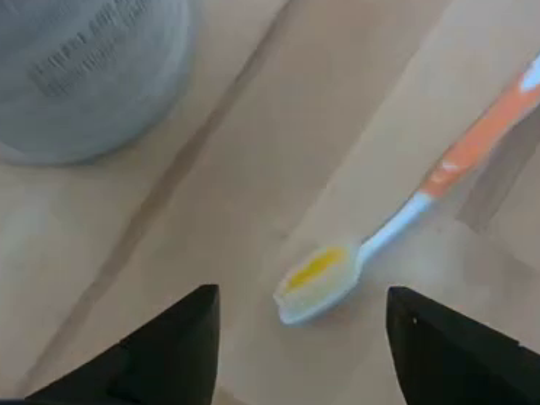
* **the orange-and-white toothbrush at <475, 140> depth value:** 16.8 cm
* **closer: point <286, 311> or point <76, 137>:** point <76, 137>
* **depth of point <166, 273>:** 16.3 cm
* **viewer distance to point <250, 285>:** 16.3 cm
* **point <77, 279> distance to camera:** 16.3 cm
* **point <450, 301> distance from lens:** 16.3 cm
